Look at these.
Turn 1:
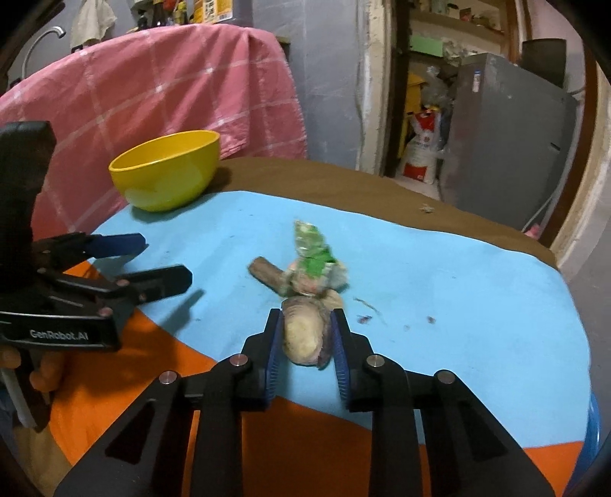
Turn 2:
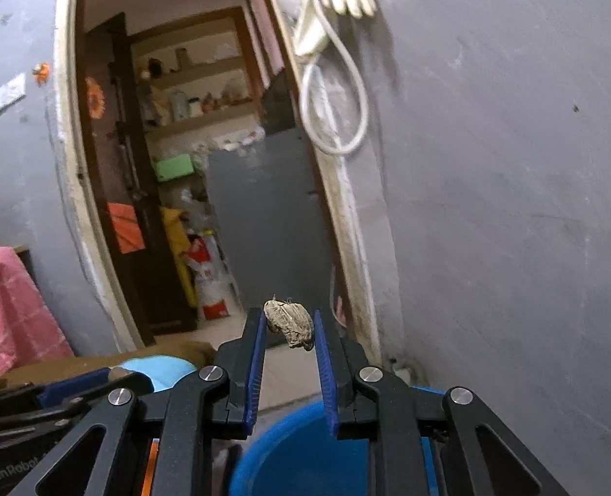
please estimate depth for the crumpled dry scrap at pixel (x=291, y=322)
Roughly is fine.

around 123 mm

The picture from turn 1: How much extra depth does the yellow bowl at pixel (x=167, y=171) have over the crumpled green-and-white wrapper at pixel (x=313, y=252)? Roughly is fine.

around 48 mm

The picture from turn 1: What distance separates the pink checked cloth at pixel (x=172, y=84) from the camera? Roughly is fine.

around 243 mm

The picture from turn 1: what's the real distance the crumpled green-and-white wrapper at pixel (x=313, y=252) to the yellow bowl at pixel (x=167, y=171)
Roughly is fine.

around 160 mm

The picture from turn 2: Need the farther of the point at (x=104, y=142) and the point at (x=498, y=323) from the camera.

the point at (x=104, y=142)

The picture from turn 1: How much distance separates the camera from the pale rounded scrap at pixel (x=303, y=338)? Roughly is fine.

around 110 mm

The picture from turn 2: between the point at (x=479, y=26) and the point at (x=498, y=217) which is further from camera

the point at (x=498, y=217)

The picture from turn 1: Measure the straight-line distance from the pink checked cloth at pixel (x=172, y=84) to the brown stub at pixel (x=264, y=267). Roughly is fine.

around 328 mm

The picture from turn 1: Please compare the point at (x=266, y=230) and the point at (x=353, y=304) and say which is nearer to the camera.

the point at (x=353, y=304)

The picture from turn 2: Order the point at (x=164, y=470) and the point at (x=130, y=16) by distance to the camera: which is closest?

the point at (x=164, y=470)

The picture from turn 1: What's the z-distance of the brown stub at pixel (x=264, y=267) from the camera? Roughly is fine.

around 154 mm

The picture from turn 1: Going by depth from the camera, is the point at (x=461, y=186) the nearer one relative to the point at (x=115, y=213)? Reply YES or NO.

NO

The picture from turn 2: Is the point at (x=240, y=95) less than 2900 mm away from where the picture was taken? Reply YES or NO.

YES

